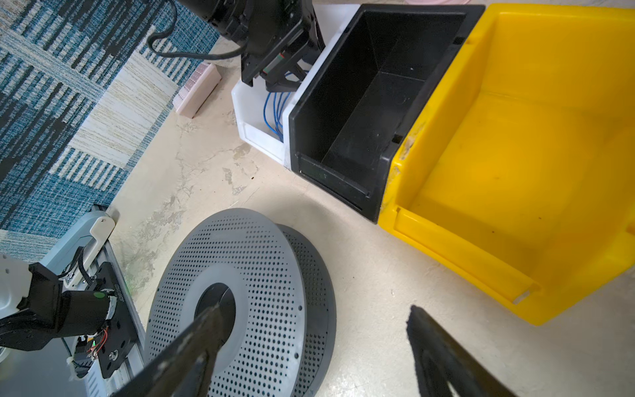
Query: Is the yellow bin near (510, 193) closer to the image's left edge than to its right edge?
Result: No.
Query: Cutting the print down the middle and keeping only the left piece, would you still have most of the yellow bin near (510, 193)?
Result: No.
